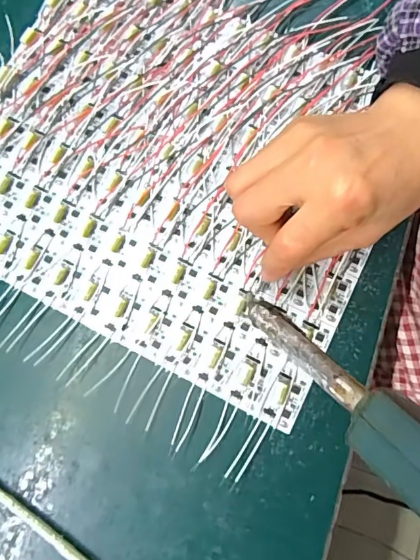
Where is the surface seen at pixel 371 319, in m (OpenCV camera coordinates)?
(0.103, 0.022, 0.292)

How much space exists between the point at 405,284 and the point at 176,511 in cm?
23.0

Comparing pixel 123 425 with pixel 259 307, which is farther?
pixel 123 425

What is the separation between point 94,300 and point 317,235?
153 millimetres

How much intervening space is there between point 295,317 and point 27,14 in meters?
0.30

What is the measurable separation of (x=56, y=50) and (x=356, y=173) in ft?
0.80

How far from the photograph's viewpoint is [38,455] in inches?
11.64

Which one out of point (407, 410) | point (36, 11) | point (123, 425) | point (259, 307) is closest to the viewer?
point (407, 410)

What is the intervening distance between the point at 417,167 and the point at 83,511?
0.27 m

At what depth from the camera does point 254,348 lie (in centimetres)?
29.3

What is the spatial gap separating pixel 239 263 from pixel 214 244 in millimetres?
21

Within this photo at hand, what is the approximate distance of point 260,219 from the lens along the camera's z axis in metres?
0.24

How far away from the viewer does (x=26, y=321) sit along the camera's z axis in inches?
11.92

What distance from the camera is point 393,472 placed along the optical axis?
0.17 m

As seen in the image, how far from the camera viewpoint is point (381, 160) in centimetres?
21.5

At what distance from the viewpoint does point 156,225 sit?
1.001 feet

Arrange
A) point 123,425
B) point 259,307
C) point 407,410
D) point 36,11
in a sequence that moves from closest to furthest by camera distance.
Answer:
point 407,410 → point 259,307 → point 123,425 → point 36,11

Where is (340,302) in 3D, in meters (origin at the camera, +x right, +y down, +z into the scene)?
(0.083, 0.011, 0.292)

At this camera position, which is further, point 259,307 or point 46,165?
point 46,165

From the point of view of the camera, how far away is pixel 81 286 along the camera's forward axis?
0.995ft

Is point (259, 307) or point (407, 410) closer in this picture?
point (407, 410)

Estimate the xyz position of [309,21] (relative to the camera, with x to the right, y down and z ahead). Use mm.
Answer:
(74, -193, 315)

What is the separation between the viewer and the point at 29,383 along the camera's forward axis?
301mm
